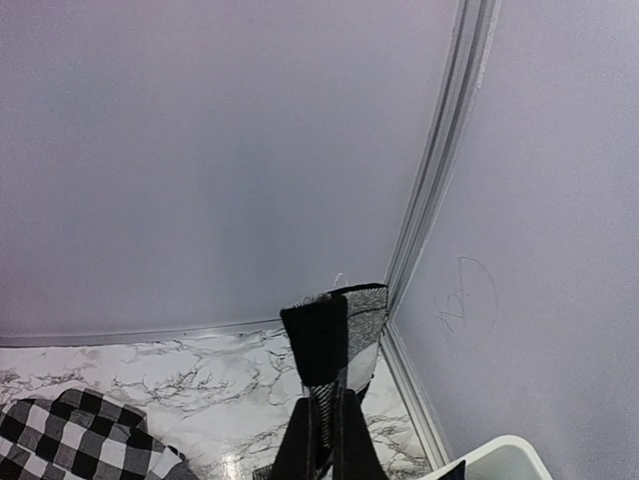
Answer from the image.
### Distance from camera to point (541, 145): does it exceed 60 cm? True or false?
False.

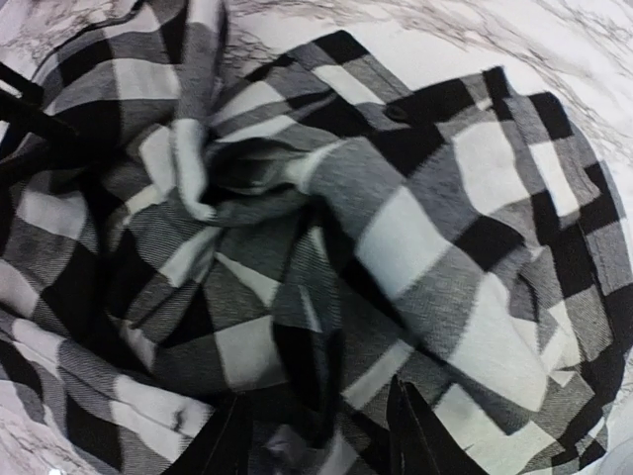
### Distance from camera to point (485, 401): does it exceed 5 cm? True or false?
True.

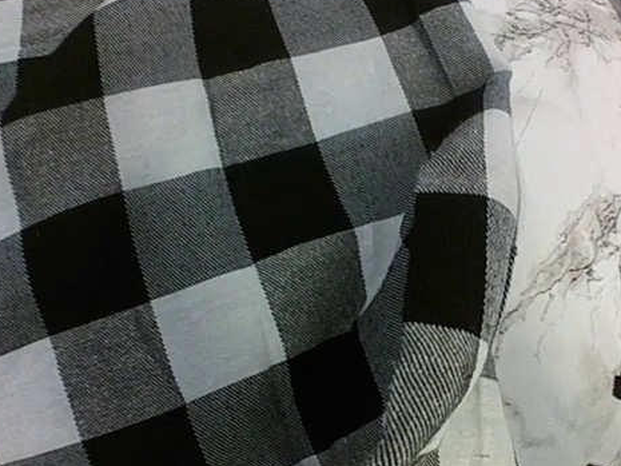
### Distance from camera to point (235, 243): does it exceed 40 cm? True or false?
False.

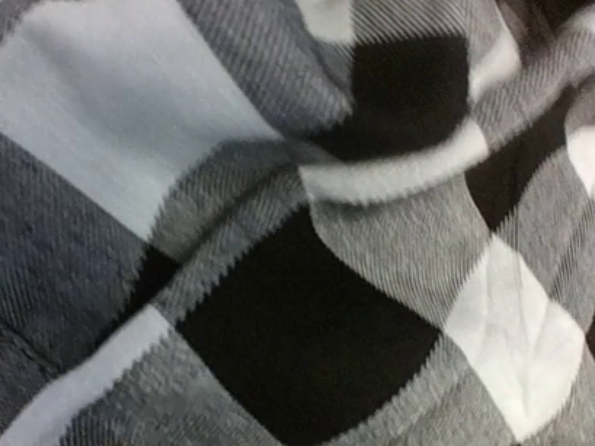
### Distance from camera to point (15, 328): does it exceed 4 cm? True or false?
True.

